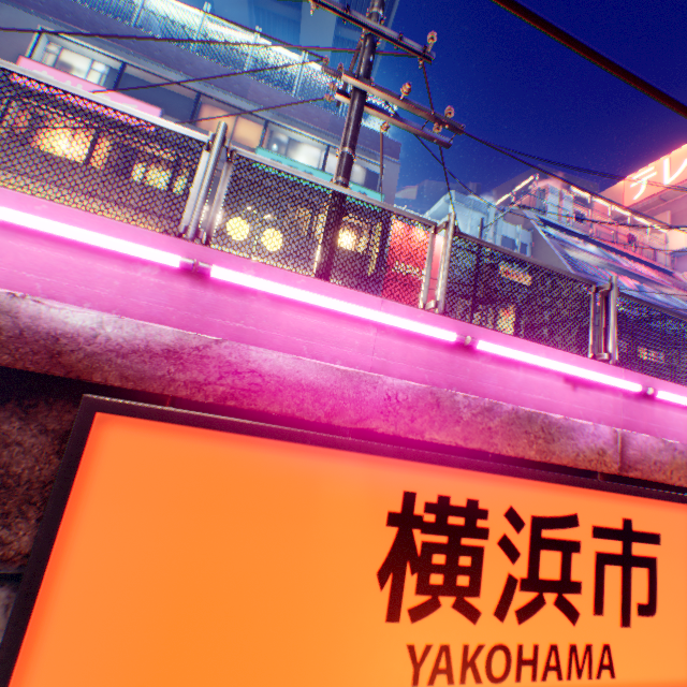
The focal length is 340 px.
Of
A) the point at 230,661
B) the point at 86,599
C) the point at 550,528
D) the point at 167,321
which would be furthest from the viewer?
the point at 550,528

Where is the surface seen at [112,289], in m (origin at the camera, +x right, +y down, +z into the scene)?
(-1.65, -0.39, 2.46)

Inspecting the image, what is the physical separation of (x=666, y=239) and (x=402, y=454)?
137 feet

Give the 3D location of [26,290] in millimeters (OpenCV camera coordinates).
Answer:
(-2125, -356, 2301)

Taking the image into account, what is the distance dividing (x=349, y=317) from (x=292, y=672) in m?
2.41

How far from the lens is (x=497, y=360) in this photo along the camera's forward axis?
11.1 feet

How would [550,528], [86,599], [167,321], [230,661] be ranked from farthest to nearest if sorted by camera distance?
1. [550,528]
2. [167,321]
3. [230,661]
4. [86,599]

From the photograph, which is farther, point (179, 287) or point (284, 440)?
point (179, 287)

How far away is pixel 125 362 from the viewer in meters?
1.96

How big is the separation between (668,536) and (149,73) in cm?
1910

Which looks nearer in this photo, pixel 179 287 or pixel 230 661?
pixel 230 661

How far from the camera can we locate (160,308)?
253cm

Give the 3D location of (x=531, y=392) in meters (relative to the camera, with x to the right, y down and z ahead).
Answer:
(1.90, 0.49, 3.46)

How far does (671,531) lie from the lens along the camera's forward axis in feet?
10.3

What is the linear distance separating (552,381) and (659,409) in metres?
1.61

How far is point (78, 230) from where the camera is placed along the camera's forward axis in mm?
2256

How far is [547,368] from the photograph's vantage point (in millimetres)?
3570

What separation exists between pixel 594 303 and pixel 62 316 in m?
5.63

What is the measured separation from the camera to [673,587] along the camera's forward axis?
3055 millimetres

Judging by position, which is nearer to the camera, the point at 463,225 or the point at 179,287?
the point at 179,287

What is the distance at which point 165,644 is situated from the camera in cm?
188

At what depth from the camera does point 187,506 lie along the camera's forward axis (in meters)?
2.00

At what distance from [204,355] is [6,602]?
1.63 metres
